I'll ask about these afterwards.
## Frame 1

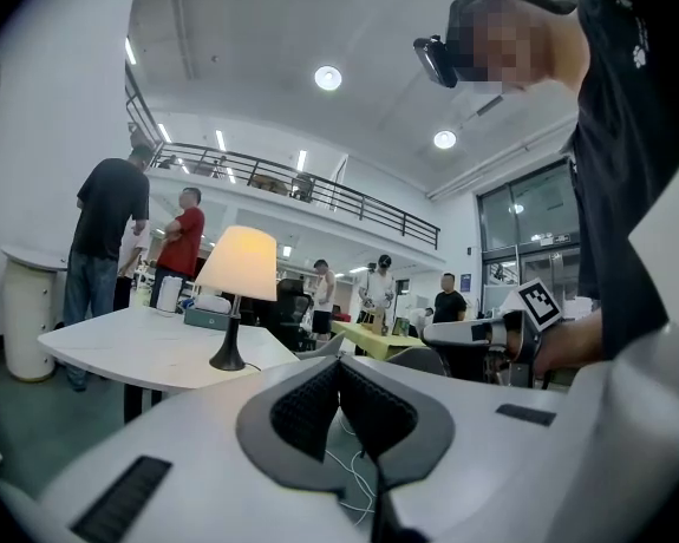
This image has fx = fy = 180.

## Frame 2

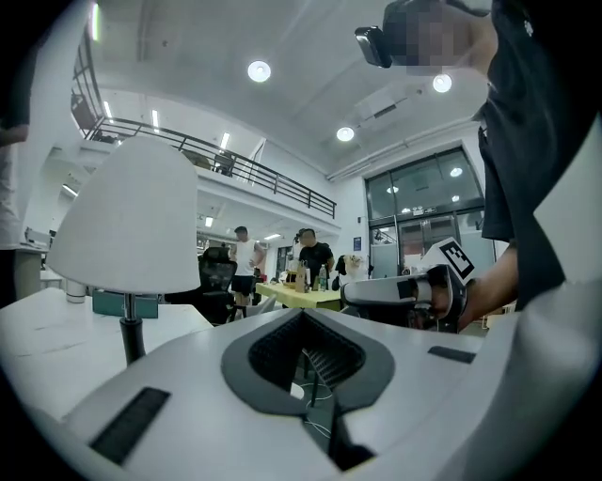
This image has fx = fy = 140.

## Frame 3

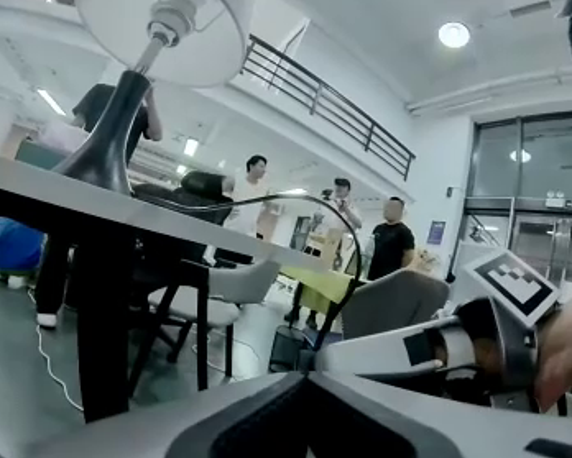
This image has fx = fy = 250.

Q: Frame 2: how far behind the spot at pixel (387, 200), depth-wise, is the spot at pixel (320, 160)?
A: around 71 cm
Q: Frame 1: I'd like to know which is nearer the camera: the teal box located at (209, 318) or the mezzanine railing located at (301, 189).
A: the teal box
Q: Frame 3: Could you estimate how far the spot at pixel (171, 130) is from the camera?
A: around 403 cm
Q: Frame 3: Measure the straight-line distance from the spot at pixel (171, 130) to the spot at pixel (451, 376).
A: around 479 cm
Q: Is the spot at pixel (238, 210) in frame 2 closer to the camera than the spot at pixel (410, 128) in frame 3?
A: yes
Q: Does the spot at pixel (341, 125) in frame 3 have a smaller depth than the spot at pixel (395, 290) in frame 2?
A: no
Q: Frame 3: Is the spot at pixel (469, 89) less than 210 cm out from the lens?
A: no
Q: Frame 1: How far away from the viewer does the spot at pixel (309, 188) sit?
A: around 367 cm
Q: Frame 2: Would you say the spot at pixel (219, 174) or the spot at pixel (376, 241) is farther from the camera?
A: the spot at pixel (376, 241)
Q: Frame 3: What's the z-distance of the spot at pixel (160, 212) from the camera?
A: around 14 cm
